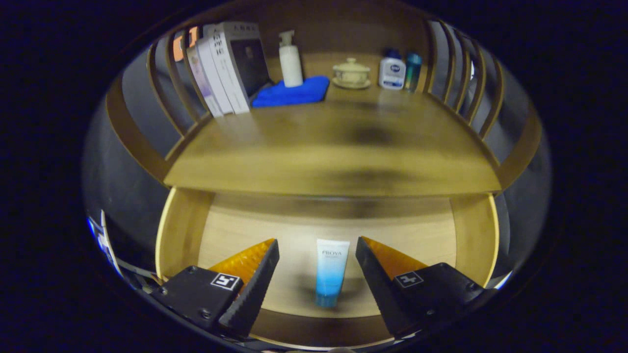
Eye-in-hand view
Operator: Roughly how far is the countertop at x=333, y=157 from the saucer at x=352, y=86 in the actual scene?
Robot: That's roughly 23.5 centimetres.
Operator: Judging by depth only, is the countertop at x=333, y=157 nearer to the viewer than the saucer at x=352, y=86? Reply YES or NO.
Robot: YES.
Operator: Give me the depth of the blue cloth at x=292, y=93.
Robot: Estimated at 24.6 centimetres.
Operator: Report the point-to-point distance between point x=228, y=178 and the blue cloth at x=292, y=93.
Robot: Around 20.8 centimetres.
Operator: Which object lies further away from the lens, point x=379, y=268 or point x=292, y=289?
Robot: Point x=292, y=289 sits farther back.
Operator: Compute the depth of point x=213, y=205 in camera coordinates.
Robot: I'd estimate 26.0 centimetres.
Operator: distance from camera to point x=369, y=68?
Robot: 27.4 centimetres, roughly.
